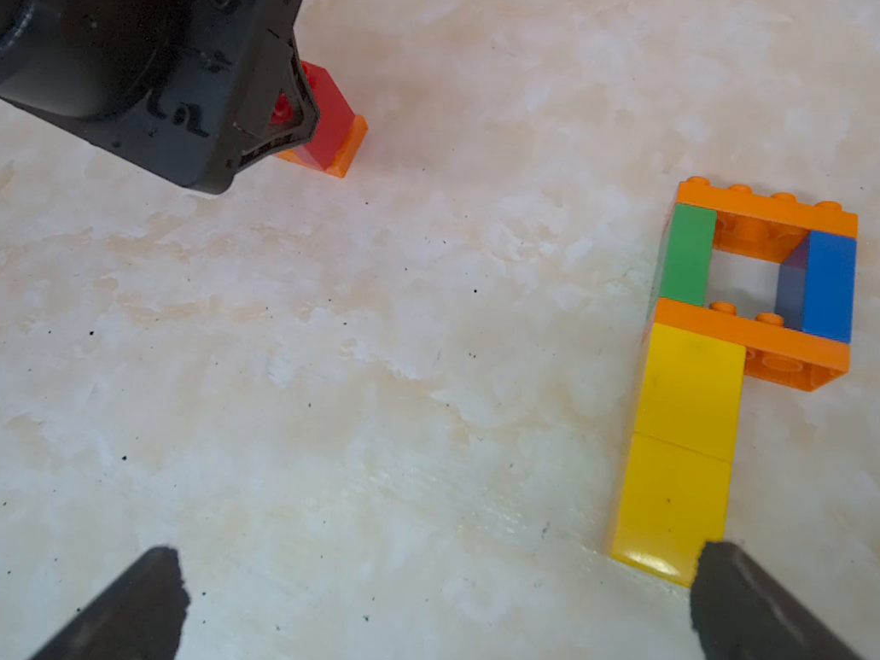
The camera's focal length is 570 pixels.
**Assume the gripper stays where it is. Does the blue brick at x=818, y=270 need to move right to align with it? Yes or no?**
No

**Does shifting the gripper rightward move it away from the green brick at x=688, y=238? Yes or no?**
No

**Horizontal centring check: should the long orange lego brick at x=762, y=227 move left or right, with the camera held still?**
Left

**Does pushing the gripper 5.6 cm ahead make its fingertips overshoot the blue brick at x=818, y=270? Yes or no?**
No

